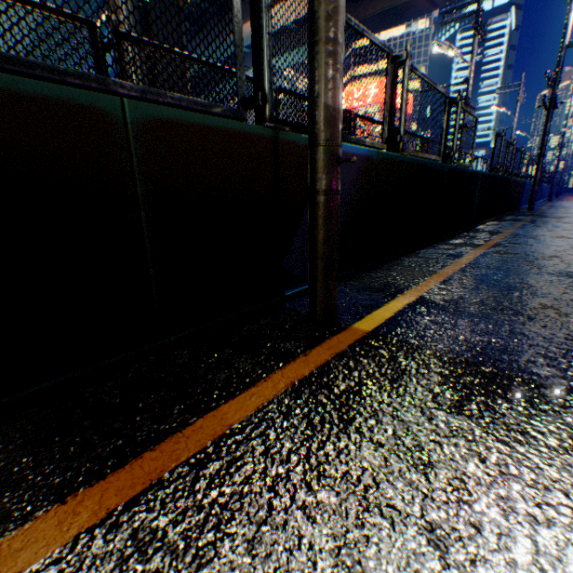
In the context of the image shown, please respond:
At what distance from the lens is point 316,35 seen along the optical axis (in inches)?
64.5

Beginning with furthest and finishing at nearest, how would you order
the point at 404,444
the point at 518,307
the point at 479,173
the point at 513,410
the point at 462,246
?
the point at 479,173 > the point at 462,246 > the point at 518,307 > the point at 513,410 > the point at 404,444

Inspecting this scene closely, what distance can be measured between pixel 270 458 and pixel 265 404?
0.28 metres

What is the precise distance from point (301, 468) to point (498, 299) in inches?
91.4

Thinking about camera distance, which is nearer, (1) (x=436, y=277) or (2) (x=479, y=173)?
(1) (x=436, y=277)

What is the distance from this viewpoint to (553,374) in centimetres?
147

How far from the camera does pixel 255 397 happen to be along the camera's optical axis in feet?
4.38

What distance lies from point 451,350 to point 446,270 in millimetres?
2070

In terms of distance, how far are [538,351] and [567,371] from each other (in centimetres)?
20

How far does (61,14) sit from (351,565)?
14.7 ft

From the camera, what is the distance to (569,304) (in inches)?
92.9

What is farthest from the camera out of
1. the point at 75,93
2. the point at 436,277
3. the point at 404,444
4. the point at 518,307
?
the point at 436,277

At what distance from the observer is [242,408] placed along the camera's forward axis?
4.16 ft

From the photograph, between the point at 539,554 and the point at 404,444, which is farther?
the point at 404,444

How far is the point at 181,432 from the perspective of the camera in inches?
45.1

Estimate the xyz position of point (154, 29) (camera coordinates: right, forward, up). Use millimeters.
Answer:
(-6837, 15264, 13295)

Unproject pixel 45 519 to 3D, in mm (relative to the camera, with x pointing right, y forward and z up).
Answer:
(-687, 835, -663)

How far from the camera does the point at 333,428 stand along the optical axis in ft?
3.78

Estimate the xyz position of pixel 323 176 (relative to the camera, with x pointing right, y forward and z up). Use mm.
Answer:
(222, 1828, 674)

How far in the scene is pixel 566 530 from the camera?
80 cm

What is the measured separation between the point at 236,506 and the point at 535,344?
1.85 metres

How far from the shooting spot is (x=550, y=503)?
0.86 meters

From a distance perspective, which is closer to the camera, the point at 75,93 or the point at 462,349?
the point at 75,93
